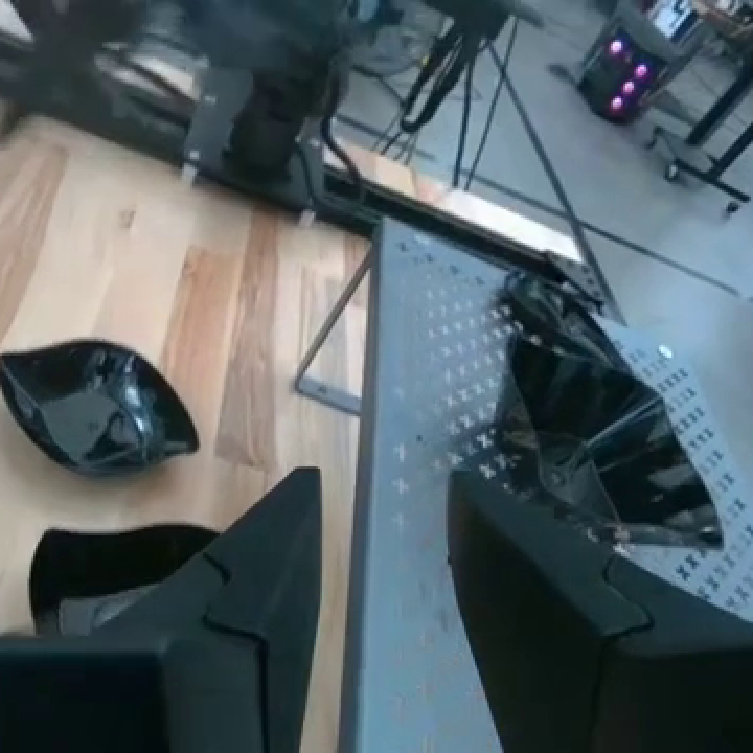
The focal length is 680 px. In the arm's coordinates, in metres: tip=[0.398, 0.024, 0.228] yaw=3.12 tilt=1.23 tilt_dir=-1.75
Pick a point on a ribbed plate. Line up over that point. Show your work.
Ribbed plate: pixel (595, 419)
Going straight down, the gripper lands: below the image
Error right in the image ~ 0.160 m
Error up in the image ~ 0.148 m
Image right, in the arm's axes = (cos(yaw), sin(yaw)) = (cos(3.12), sin(3.12)) = (-1.000, 0.022)
Image up, in the arm's axes = (-sin(yaw), cos(yaw)) = (-0.022, -1.000)
Move = error right * image right + error up * image up = 0.160 * (-1.000, 0.022) + 0.148 * (-0.022, -1.000) = (-0.163, -0.144) m
Goal = tip + move = (0.398, 0.024) + (-0.163, -0.144) = (0.235, -0.120) m
Distance to move = sqrt((-0.163)**2 + (-0.144)**2) = 0.217 m
Lined up before the move (within 0.02 m)? 0.217 >= 0.02, so no
